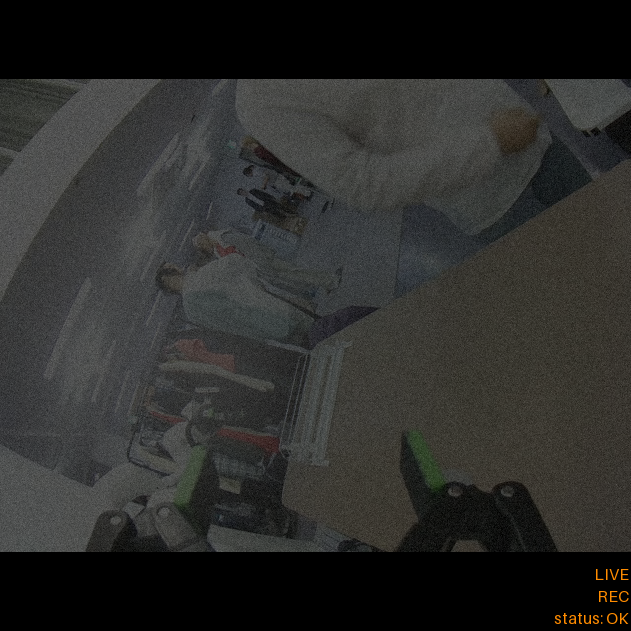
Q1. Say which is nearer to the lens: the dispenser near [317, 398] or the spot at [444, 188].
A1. spot at [444, 188]

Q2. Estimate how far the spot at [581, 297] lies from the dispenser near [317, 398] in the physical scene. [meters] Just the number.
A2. 0.856

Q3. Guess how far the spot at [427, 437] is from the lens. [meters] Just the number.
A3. 0.616

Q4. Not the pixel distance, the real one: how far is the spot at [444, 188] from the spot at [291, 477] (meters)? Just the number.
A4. 0.962

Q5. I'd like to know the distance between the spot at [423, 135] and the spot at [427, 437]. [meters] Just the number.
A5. 0.562

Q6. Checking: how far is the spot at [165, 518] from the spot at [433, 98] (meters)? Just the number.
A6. 0.721

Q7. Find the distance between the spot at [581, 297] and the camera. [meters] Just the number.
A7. 0.408

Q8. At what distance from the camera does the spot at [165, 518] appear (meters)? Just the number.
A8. 0.086

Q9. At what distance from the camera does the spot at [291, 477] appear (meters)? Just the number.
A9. 1.097

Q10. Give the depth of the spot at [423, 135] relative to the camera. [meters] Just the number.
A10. 0.583

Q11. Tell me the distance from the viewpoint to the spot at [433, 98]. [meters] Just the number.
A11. 0.555

